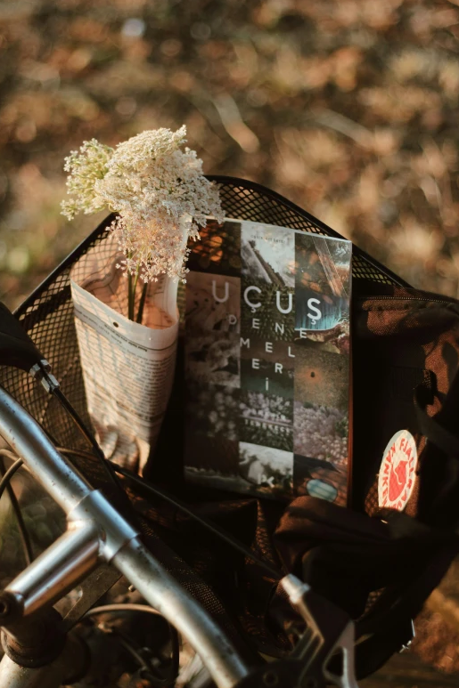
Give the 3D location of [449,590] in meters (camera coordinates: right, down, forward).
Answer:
(0.40, 0.45, 1.23)

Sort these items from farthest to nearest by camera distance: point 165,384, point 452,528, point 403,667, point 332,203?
point 332,203
point 403,667
point 165,384
point 452,528

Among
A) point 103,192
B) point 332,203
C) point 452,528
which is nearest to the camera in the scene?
point 452,528

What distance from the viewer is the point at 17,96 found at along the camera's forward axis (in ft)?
6.42

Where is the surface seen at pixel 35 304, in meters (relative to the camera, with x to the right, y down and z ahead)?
(-0.21, -0.04, 0.74)

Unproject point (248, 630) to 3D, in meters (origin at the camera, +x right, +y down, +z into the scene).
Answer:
(0.02, 0.28, 0.65)

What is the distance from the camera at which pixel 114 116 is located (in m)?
1.91

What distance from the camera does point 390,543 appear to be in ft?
1.65

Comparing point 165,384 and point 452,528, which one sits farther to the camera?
point 165,384

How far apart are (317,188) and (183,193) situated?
1250 mm

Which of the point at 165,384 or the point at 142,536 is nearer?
the point at 142,536

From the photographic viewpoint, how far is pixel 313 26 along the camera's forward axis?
79.5 inches

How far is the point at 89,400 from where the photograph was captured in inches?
30.8

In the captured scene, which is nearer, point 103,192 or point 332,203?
point 103,192

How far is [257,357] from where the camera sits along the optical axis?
0.72m

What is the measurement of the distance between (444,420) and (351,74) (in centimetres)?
166

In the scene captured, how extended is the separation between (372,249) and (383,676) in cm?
100

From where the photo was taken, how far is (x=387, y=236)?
1740mm

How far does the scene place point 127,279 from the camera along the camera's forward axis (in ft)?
2.42

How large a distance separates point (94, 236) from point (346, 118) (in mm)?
1369

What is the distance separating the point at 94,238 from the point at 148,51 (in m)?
1.49

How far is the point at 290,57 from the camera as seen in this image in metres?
2.00

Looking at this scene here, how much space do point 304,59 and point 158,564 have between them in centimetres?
182
